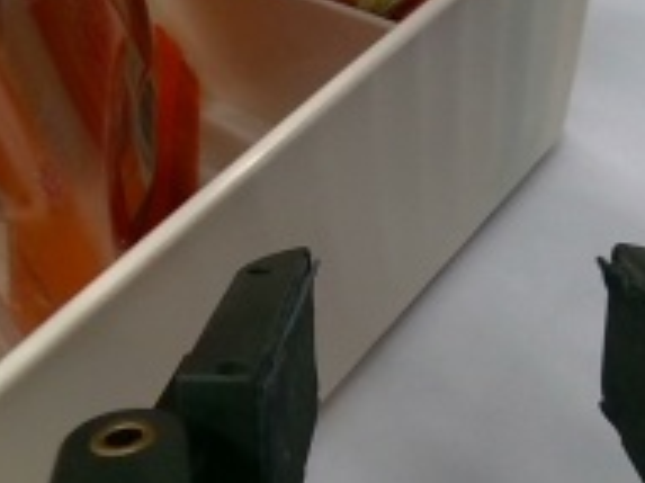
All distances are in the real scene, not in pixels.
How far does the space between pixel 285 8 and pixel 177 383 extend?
0.15 metres

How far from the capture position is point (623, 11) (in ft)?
0.89

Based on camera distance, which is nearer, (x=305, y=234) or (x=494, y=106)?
(x=305, y=234)

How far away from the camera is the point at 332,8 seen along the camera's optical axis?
0.19 m

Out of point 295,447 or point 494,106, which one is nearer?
point 295,447

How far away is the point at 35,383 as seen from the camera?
97mm

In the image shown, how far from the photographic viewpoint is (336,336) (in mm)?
163

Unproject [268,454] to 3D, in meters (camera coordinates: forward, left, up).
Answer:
(0.071, 0.005, -0.021)

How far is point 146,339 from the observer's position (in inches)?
4.34

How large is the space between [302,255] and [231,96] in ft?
0.50

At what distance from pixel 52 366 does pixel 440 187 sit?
9.7cm

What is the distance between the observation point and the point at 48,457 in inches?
3.77

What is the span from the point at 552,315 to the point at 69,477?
0.15m

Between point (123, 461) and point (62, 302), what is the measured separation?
49mm

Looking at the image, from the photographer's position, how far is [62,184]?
105 mm

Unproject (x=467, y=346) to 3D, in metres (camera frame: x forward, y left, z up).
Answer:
(0.187, -0.038, -0.027)

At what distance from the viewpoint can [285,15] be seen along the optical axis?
0.20m

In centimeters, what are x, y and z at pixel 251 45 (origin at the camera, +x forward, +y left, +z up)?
(22.4, 2.0, 5.9)

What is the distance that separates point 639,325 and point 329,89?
6.1 centimetres

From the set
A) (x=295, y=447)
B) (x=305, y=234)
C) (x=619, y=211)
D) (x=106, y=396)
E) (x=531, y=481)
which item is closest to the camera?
(x=295, y=447)

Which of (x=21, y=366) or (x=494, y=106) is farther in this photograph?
(x=494, y=106)

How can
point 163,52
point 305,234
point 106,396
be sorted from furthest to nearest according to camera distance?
point 163,52 > point 305,234 > point 106,396

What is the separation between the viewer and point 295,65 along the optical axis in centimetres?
21.5
